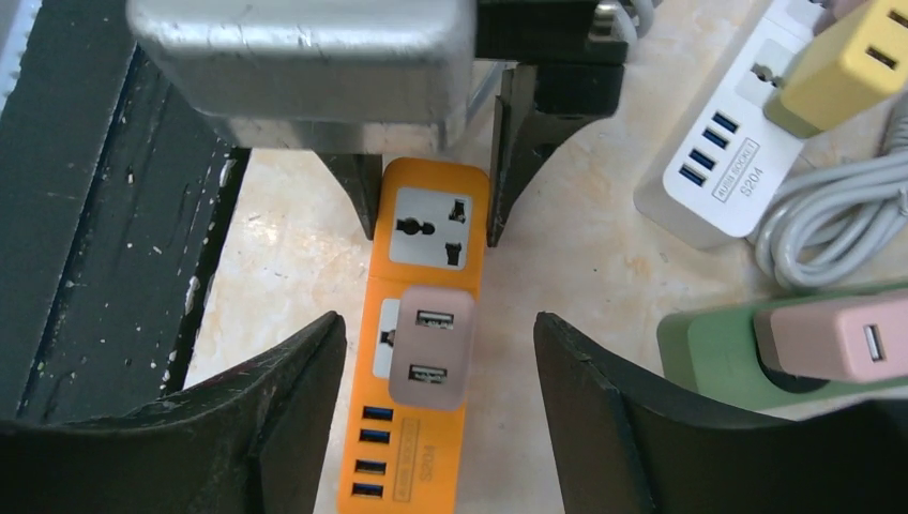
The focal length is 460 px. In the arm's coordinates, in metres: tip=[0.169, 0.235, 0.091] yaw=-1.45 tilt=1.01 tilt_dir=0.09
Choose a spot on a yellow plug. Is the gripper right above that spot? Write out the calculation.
Yellow plug: at (846, 74)
Going straight down, the gripper lands at: (441, 323)
Gap right in the picture ~ 0.152 m
Gap up in the picture ~ 0.094 m
Picture right, in the arm's axes = (cos(yaw), sin(yaw)) = (cos(-1.45), sin(-1.45)) = (0.121, -0.993)
Picture up, in the arm's axes = (-sin(yaw), cos(yaw)) = (0.993, 0.121)
Move = gap right * picture right + gap up * picture up = 0.152 * (0.121, -0.993) + 0.094 * (0.993, 0.121) = (0.112, -0.140) m
New position = tip + move = (0.169, 0.235) + (0.112, -0.140) = (0.281, 0.095) m
Length of the move = sqrt(0.112**2 + (-0.140)**2) = 0.179 m
Lined up (within 0.02 m)? 0.179 >= 0.02, so no
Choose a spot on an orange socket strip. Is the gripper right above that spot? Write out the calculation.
Orange socket strip: at (405, 439)
Going straight down, the gripper lands at: (441, 323)
Gap right in the picture ~ -0.013 m
Gap up in the picture ~ -0.048 m
Picture right, in the arm's axes = (cos(yaw), sin(yaw)) = (cos(-1.45), sin(-1.45)) = (0.121, -0.993)
Picture up, in the arm's axes = (-sin(yaw), cos(yaw)) = (0.993, 0.121)
Move = gap right * picture right + gap up * picture up = -0.013 * (0.121, -0.993) + (-0.048) * (0.993, 0.121) = (-0.049, 0.007) m
New position = tip + move = (0.169, 0.235) + (-0.049, 0.007) = (0.120, 0.242) m
Length of the move = sqrt((-0.049)**2 + 0.007**2) = 0.049 m
Lined up (within 0.02 m)? 0.049 >= 0.02, so no
